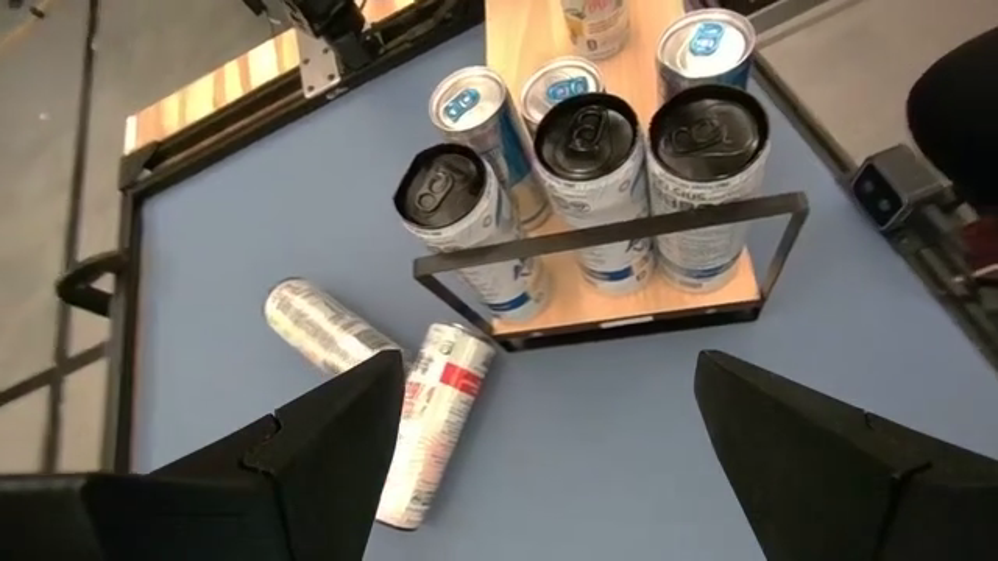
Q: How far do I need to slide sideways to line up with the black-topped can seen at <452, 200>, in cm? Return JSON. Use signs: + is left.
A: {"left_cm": 3.8}
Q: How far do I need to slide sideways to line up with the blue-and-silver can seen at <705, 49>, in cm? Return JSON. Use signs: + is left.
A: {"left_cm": -10.3}
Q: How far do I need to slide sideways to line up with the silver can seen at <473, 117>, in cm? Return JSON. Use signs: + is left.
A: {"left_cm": 3.0}
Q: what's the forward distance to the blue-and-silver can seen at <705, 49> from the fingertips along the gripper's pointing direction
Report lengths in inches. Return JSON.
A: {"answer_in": 8.5}
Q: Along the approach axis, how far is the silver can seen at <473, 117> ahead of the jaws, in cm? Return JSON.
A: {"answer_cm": 23.8}
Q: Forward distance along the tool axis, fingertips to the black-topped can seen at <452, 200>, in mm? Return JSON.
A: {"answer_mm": 171}
